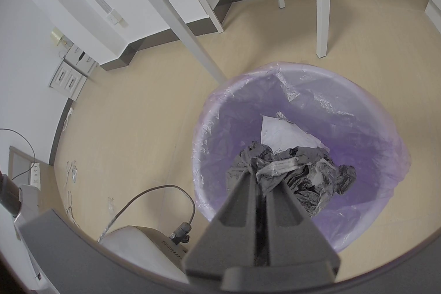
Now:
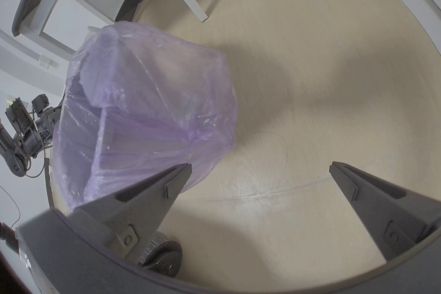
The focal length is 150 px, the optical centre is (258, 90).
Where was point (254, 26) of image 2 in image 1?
[370, 84]
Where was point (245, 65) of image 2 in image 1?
hidden
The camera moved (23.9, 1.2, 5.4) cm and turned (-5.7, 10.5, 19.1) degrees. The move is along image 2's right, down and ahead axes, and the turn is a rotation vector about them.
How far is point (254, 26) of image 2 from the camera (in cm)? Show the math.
Match in image 1: (370, 84)
Lens distortion: too large to triangulate
Estimated depth ≈ 37.3 cm
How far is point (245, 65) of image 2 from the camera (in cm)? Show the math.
Match in image 1: hidden, so can't triangulate
Estimated depth ≈ 34.2 cm
